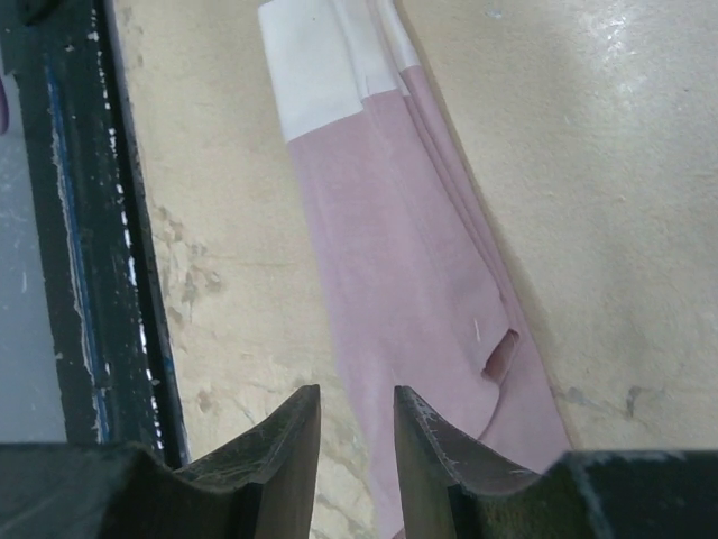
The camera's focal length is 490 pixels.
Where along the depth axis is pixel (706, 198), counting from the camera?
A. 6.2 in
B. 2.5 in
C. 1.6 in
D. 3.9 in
A
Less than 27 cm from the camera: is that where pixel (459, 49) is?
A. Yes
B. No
A
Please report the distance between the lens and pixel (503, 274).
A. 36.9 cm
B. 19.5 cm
B
